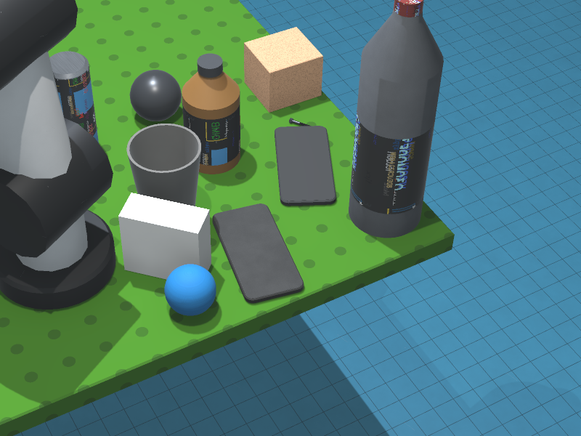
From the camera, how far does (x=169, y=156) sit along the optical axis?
1.347m

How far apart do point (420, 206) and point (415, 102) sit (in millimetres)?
180

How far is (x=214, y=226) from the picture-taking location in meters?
1.361

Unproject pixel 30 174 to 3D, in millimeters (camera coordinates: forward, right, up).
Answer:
(1162, -264, 45)

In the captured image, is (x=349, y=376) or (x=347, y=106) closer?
(x=349, y=376)

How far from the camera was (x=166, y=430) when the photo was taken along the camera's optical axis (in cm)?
211.3

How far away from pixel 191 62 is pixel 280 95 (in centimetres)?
16.0

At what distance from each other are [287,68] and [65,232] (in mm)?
402

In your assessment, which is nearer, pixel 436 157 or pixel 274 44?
pixel 274 44

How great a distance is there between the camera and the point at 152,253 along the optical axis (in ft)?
4.194

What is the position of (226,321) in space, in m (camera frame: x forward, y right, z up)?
(1.263, -0.071, -0.114)

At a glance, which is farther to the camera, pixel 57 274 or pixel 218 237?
pixel 218 237

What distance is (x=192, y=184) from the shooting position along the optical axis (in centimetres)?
130.3

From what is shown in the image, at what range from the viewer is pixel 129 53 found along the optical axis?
5.254 feet

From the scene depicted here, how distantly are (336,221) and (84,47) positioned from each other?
0.482 m

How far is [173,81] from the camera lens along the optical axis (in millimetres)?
1471

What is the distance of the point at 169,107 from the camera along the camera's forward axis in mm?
1464
